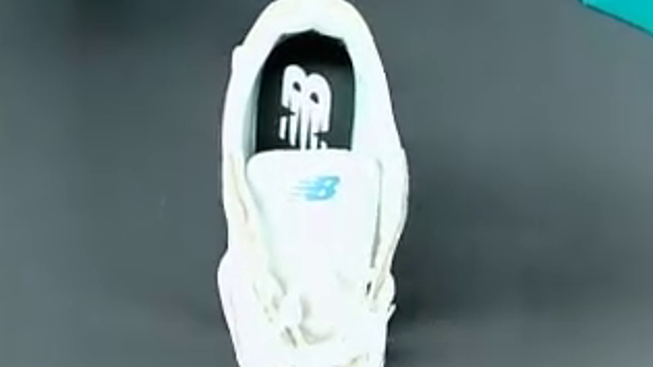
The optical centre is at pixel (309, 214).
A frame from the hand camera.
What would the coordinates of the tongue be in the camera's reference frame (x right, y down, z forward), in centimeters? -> (0.0, -0.9, 20.7)
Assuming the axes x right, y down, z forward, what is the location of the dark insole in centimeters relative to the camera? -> (-0.5, -7.9, 25.2)
